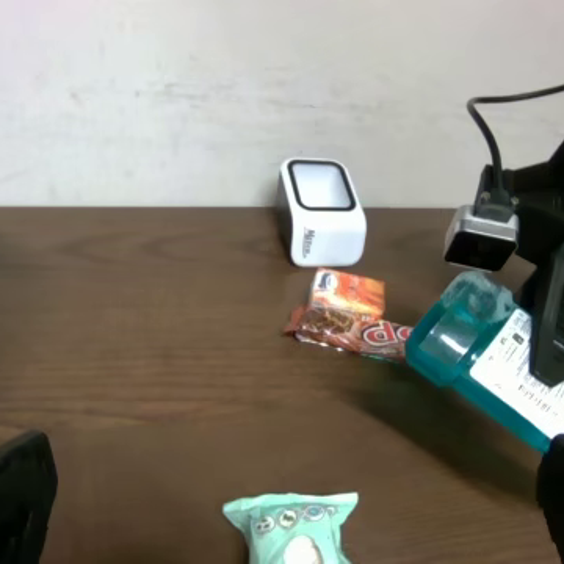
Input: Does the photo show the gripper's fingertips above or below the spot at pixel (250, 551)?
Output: above
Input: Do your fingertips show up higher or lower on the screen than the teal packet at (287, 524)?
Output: higher
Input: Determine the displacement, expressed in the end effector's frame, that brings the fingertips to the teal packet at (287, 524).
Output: 0.3 cm left, then 19.0 cm down, then 13.8 cm forward
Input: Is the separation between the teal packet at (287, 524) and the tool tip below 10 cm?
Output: no
